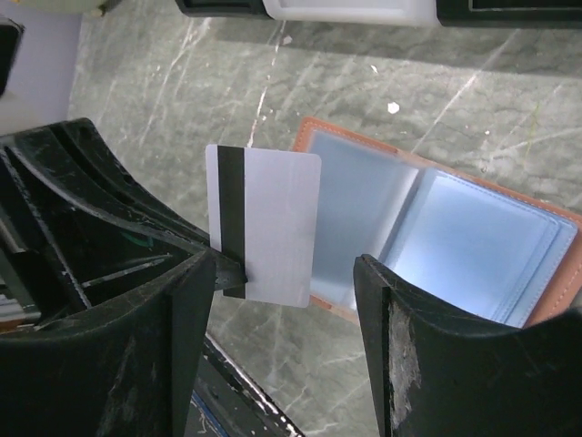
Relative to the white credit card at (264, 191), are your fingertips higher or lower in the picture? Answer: lower
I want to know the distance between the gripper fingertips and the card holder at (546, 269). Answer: 10.7 centimetres
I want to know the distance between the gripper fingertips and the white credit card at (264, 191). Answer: 3.5 centimetres
